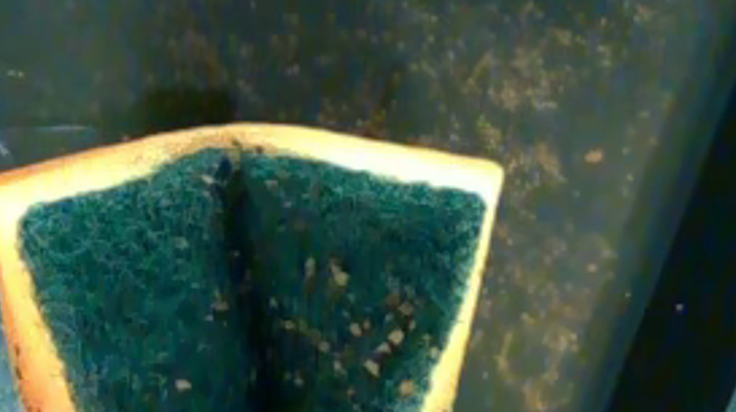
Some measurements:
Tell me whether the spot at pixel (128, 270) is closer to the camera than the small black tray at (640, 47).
Yes
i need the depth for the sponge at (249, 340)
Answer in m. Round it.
It's 0.09 metres away.
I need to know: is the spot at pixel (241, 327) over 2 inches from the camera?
Yes
